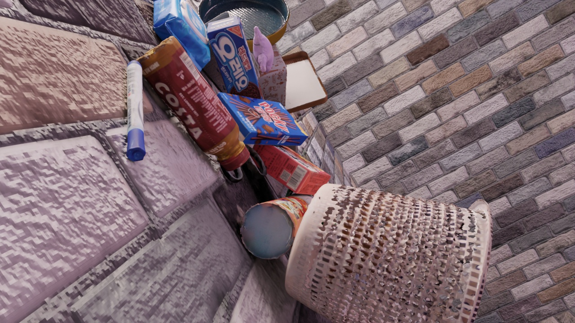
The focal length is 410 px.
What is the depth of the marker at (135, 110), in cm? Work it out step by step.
Edges: (136, 60), (135, 161)
Actual size across the view: about 10.0 cm
Apparent size = sqrt((136 - 135)^2 + (161 - 60)^2) = 101 px
Distance = focal length * actual size / apparent size = 410 * 10.0 / 101 = 40.6 cm
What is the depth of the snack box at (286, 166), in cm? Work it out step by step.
Edges: (254, 145), (319, 188)
Actual size across the view: about 12.9 cm
Apparent size = sqrt((319 - 254)^2 + (188 - 145)^2) = 78 px
Distance = focal length * actual size / apparent size = 410 * 12.9 / 78 = 67.8 cm
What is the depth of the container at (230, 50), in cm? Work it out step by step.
Edges: (223, 13), (252, 97)
Actual size across the view: about 16.7 cm
Apparent size = sqrt((252 - 223)^2 + (97 - 13)^2) = 89 px
Distance = focal length * actual size / apparent size = 410 * 16.7 / 89 = 76.9 cm
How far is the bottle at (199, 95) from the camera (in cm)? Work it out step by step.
Edges: (151, 48), (237, 168)
Actual size across the view: about 18.3 cm
Apparent size = sqrt((237 - 151)^2 + (168 - 48)^2) = 148 px
Distance = focal length * actual size / apparent size = 410 * 18.3 / 148 = 50.7 cm
